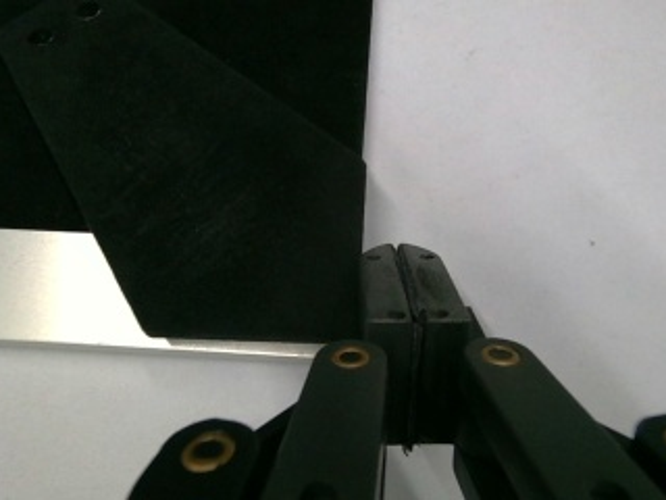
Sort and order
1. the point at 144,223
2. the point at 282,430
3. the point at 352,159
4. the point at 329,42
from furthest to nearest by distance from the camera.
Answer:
the point at 329,42 → the point at 352,159 → the point at 144,223 → the point at 282,430

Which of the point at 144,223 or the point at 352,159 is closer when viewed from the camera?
the point at 144,223

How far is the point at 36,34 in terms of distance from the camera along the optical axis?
5.87 inches

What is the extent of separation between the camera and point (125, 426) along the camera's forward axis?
0.109 meters

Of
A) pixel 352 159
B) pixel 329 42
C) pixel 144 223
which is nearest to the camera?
pixel 144 223

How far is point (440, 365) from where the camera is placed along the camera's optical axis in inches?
3.02

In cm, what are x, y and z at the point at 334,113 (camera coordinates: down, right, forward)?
(-4.2, 0.1, 13.9)

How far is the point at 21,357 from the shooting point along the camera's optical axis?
0.117 meters

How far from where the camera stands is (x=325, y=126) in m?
0.130

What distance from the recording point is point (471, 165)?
131 millimetres

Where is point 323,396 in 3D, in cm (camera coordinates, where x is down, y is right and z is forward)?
(2.0, -0.1, 6.2)

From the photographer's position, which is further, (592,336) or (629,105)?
(629,105)

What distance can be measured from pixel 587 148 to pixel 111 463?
5.99 inches

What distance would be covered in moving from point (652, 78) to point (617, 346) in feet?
0.301

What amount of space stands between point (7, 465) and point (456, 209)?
0.127 m

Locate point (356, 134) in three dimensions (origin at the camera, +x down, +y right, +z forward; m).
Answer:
(-0.035, 0.007, 0.136)

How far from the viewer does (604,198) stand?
12.5 cm

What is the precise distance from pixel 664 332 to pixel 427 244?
0.064m

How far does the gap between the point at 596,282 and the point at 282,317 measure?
83 millimetres

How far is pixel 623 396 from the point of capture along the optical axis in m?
0.105

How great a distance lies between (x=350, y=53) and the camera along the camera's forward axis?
0.149 metres

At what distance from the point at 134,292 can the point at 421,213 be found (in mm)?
76

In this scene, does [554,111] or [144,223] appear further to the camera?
[554,111]
